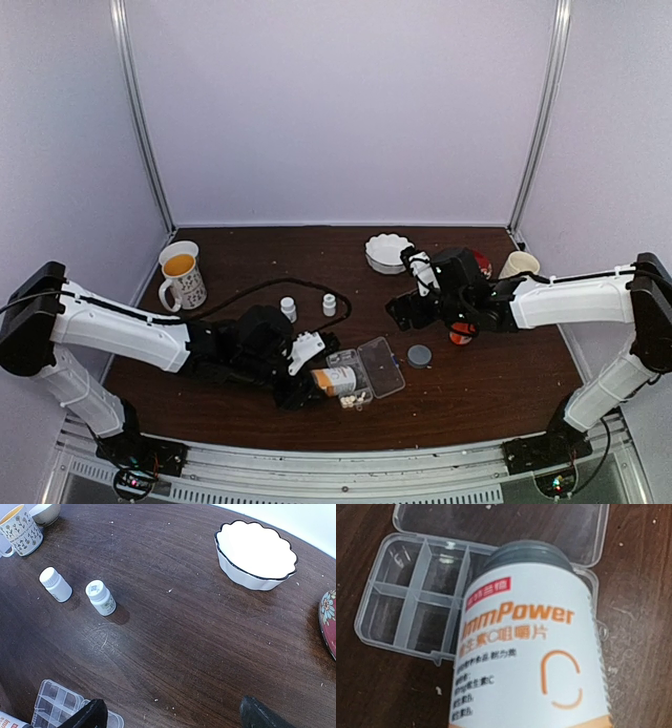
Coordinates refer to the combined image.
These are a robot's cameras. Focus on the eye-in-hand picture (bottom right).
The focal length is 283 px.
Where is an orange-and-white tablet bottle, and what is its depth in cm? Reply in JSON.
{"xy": [531, 680], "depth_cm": 6.7}
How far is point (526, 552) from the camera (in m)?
0.10
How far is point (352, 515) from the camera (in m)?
0.17
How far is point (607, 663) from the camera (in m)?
0.16
